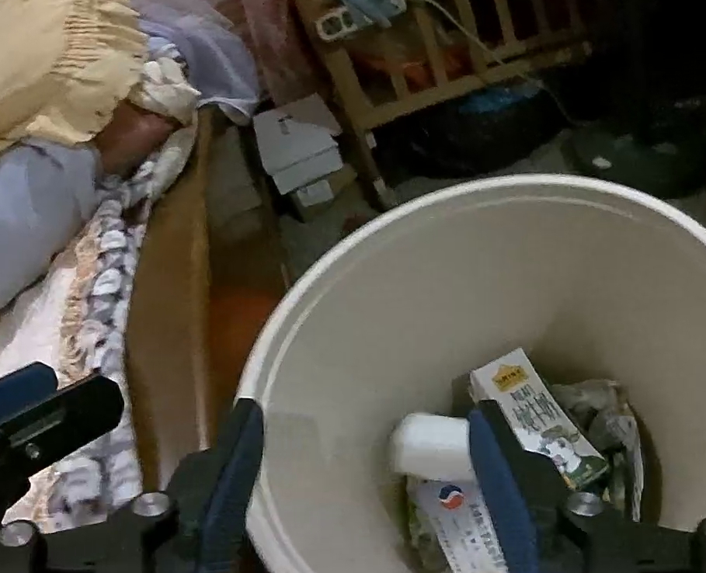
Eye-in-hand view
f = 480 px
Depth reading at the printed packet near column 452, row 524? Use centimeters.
31.2
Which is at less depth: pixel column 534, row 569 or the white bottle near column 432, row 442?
pixel column 534, row 569
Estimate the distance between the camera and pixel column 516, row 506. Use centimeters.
8.1
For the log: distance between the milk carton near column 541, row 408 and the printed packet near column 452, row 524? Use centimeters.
10.6
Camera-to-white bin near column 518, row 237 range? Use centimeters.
29.6
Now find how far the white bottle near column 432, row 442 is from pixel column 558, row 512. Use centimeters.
23.2
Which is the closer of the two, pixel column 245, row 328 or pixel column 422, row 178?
pixel column 245, row 328
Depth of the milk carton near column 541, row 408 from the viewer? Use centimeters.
32.0
